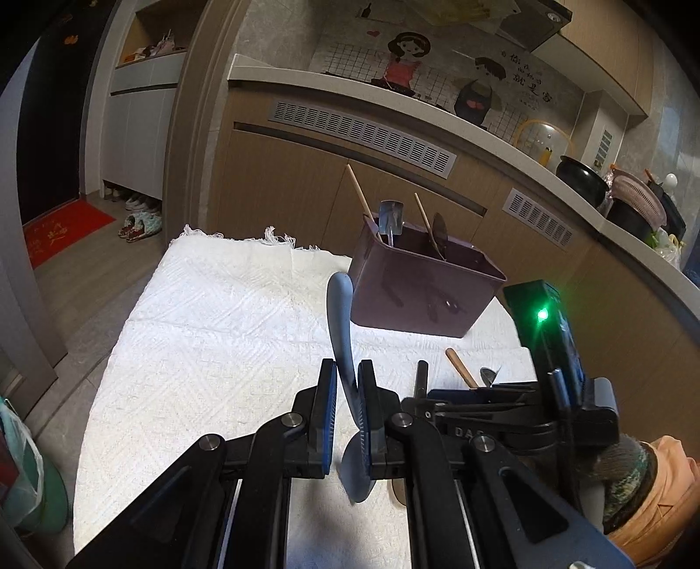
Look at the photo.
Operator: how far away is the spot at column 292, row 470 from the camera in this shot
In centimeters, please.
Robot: ~6.4 cm
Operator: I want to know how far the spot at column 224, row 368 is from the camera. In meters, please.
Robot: ~0.209 m
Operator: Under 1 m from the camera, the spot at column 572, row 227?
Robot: yep
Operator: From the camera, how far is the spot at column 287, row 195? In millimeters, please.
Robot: ~848 mm
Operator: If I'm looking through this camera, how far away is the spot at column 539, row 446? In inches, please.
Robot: ~4.0 in
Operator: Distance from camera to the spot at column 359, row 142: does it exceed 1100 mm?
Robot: nope
